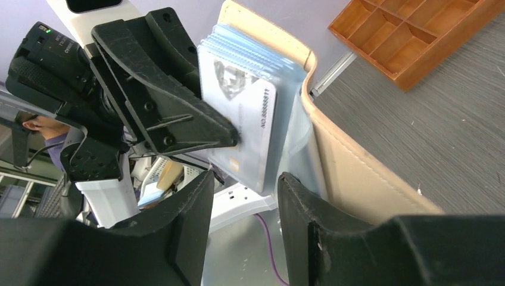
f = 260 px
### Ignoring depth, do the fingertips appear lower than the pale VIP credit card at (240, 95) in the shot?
Yes.

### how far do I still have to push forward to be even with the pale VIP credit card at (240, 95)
Close to 2.9 cm.

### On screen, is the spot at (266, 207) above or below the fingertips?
In the image, the spot at (266, 207) is below the fingertips.

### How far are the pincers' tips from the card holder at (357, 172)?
I'd put it at 6.5 cm.

